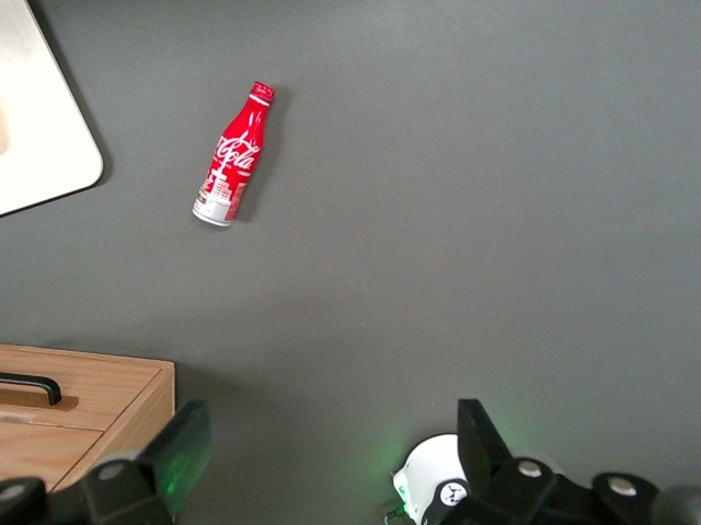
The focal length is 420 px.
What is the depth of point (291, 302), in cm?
62.7
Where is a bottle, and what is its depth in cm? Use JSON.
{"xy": [231, 156], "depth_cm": 52.4}
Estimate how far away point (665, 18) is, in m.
0.531
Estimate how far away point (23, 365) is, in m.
0.576
